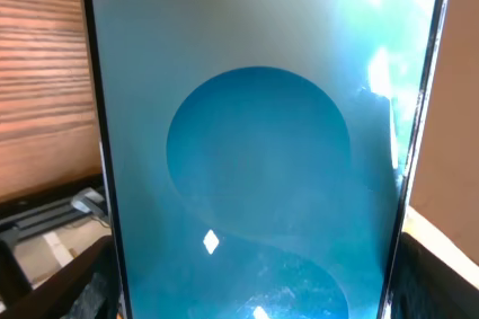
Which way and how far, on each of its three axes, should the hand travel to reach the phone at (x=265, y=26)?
Relative to the jaws and in their own frame, the phone is 0.3 cm right, 5.8 cm up and 0.0 cm forward.
